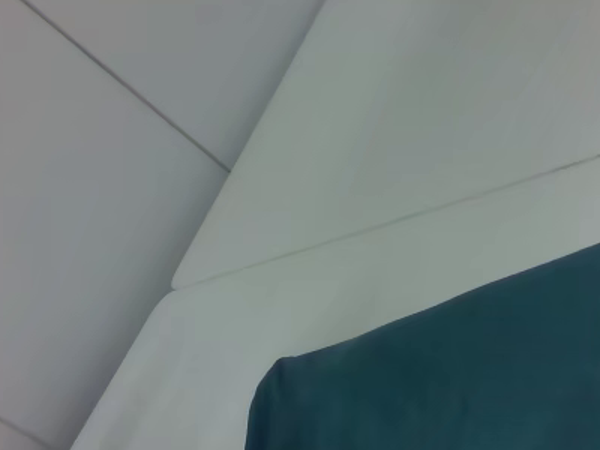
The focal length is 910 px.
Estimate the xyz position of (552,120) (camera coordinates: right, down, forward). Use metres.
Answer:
(0.175, -0.072, 0.637)

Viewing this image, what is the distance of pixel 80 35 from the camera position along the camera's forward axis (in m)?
1.121

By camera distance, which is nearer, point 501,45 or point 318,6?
point 501,45

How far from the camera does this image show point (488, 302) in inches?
20.36

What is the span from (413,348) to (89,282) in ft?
2.011

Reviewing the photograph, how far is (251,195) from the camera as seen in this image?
1040 millimetres

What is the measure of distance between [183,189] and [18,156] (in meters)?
0.207

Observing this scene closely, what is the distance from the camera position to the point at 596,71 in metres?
0.635

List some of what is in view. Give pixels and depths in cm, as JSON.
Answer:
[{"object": "shirt", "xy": [533, 434], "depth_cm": 41.3}]

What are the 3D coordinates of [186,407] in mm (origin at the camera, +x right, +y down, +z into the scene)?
(-102, 164, 810)

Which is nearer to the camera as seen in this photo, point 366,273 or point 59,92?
point 366,273

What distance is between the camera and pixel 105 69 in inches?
44.59

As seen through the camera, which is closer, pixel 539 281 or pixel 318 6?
pixel 539 281

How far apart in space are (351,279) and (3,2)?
60.5 centimetres

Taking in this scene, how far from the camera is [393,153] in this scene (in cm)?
81.1

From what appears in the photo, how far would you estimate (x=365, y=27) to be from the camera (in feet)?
3.628

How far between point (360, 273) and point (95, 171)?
49.8 cm

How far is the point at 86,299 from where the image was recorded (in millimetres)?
1067
